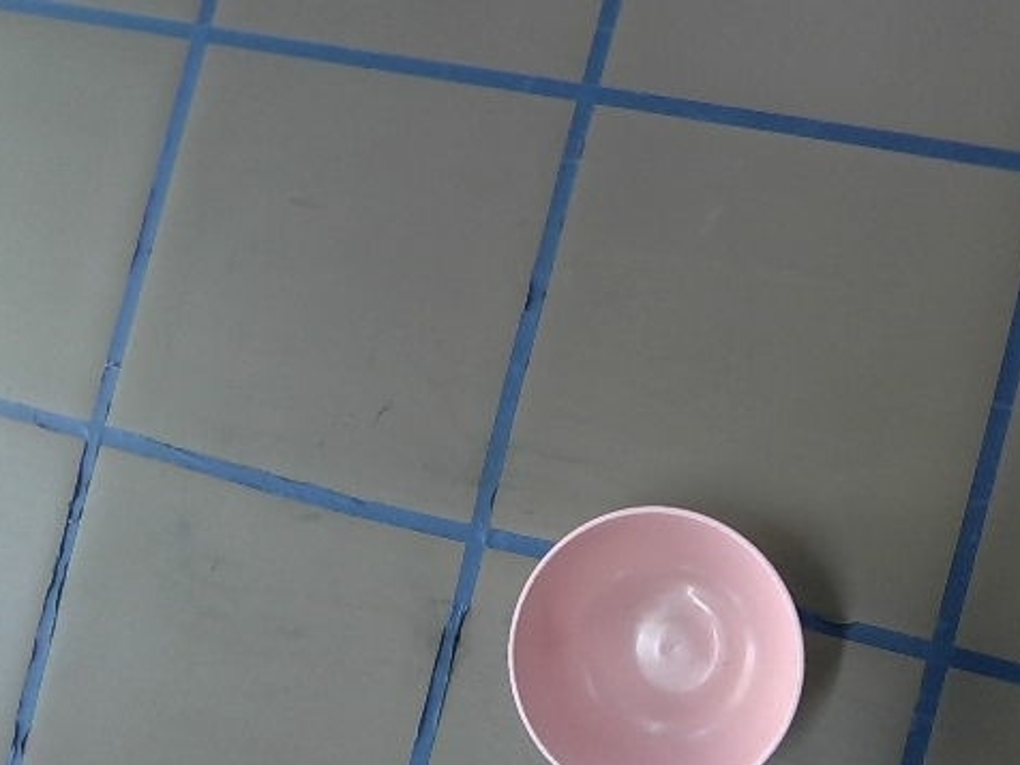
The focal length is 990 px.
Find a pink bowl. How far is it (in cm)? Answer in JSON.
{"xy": [658, 637], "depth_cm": 49.1}
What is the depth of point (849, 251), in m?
0.491
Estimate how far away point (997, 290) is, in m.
0.475
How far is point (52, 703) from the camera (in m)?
0.570
